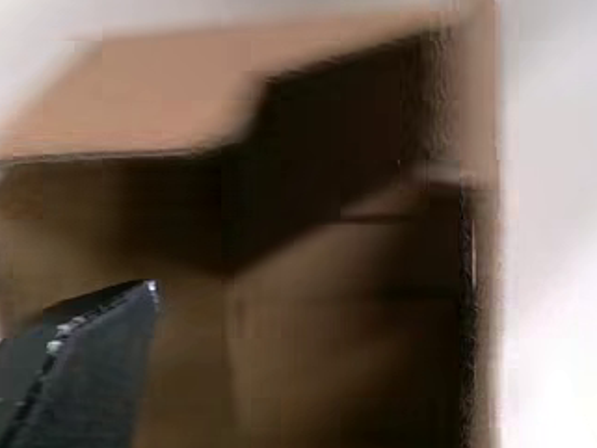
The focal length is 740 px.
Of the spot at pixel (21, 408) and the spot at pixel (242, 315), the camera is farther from the spot at pixel (242, 315).
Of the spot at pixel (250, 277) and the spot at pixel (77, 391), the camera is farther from the spot at pixel (250, 277).
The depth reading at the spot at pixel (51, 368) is 69 mm.
